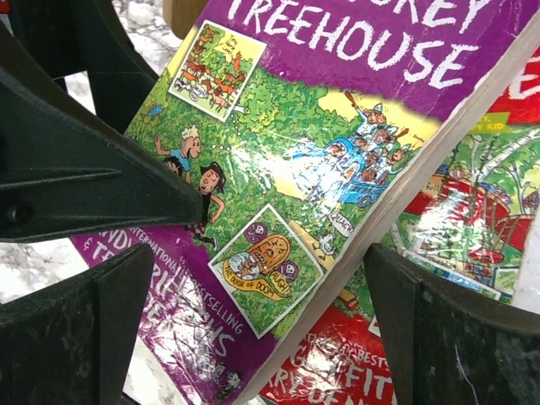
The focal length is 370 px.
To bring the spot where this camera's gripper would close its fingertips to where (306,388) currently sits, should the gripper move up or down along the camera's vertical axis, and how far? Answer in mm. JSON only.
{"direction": "down", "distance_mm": 64}

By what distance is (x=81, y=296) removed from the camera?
92mm

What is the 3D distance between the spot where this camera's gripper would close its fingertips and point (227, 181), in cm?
3.1

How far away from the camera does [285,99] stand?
0.486 feet

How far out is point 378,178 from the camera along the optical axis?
0.128 metres

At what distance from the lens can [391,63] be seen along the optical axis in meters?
0.130

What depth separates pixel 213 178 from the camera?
0.159 metres

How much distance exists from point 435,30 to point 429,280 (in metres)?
0.085

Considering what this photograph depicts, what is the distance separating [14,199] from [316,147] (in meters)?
0.120

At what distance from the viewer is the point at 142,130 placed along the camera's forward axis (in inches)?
7.10

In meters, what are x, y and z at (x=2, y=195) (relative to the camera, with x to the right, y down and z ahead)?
(-0.102, -0.003, 0.138)

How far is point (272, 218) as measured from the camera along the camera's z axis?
14.5 centimetres

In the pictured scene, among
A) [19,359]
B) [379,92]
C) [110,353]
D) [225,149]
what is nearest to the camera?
[19,359]

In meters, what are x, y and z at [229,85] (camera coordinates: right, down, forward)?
(-0.018, -0.051, 0.161)

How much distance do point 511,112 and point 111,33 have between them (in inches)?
7.31

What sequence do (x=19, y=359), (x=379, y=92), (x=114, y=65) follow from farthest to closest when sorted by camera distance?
(x=114, y=65)
(x=379, y=92)
(x=19, y=359)

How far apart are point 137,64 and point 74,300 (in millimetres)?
143

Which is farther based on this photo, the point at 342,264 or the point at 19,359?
the point at 342,264

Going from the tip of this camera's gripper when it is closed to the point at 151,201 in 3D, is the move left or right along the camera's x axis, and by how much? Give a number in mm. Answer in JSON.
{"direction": "left", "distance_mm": 42}

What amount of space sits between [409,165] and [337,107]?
0.035 metres

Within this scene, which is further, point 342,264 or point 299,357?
point 299,357

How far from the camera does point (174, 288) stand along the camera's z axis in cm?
16.1

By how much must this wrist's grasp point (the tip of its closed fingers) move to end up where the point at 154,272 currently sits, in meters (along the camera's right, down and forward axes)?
(-0.047, 0.012, 0.018)

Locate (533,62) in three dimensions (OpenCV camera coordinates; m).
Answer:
(0.097, -0.052, 0.132)

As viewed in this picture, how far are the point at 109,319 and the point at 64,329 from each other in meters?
0.023

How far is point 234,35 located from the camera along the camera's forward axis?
16.3 cm

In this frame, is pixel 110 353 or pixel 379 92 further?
pixel 379 92
